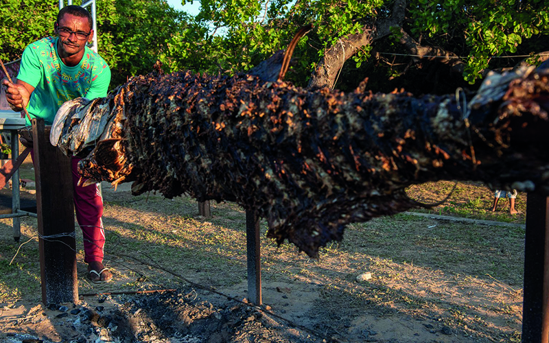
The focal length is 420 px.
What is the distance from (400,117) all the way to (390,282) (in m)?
3.51

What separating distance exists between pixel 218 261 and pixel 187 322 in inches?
73.6

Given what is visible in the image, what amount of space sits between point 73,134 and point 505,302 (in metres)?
3.87

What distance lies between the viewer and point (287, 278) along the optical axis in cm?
464

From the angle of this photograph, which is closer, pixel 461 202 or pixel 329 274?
pixel 329 274

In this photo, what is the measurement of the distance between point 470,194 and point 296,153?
28.3 feet

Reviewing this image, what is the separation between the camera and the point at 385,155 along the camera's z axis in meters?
1.32

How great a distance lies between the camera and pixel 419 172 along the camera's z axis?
130 cm

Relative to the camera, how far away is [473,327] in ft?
11.1

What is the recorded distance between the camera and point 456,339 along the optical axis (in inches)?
126

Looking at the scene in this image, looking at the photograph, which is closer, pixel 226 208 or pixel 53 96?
pixel 53 96

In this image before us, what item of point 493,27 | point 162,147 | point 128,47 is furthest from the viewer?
point 128,47

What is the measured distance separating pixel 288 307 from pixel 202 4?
17.6ft

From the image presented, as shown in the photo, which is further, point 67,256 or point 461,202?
point 461,202

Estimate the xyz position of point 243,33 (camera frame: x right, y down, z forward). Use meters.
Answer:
(-0.51, -2.24, 6.89)

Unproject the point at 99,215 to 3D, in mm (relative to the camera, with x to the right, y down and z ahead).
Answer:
(-1871, 465, 4508)

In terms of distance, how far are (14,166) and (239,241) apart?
3142 millimetres

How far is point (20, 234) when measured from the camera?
6324 mm

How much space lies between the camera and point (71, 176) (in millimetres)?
3791

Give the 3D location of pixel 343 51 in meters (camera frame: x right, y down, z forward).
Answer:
(1.12, -1.95, 6.87)

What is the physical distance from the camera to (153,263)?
5.24 meters

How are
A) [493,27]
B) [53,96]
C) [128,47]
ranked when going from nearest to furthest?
[53,96], [493,27], [128,47]

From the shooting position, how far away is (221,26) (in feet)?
23.8
